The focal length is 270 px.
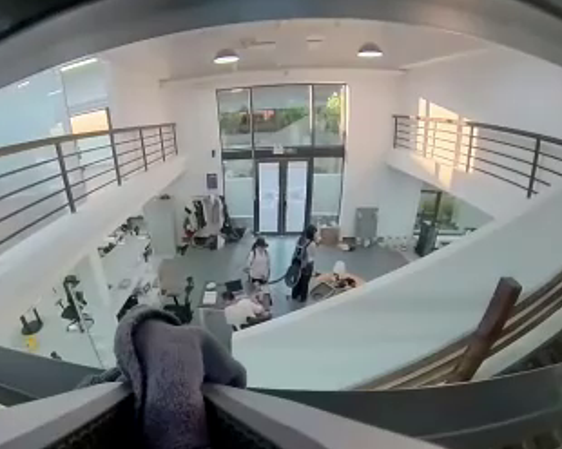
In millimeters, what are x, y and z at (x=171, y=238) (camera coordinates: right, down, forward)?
(-3060, 351, 7388)

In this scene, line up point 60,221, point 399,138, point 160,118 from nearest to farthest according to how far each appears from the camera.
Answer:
point 60,221 → point 160,118 → point 399,138

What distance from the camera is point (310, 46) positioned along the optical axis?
5.829 metres

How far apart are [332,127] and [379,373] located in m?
6.588

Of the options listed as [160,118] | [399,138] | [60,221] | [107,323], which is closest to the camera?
[60,221]

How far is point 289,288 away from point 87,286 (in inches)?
159.25

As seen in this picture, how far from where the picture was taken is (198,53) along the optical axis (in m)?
5.850

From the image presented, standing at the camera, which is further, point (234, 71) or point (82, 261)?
point (234, 71)

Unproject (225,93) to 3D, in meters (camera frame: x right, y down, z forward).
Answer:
(-1.229, -3.398, 6.812)

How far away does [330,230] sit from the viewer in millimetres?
8263

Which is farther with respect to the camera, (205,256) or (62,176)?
(205,256)

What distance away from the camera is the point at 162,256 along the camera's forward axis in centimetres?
724.4

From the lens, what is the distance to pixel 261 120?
723.2 centimetres

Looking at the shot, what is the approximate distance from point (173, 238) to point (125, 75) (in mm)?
4570

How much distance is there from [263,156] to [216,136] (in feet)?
4.485

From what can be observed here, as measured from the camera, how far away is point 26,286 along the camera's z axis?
4.636ft

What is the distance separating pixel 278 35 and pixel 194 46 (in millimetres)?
1881

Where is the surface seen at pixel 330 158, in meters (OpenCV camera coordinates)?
(1.384, -1.782, 7.890)

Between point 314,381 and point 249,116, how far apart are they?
6.528 m

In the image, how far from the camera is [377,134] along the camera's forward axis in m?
7.499

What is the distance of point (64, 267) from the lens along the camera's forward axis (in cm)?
193.8

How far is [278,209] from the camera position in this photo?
8189mm

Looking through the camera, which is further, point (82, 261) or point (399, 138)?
point (399, 138)
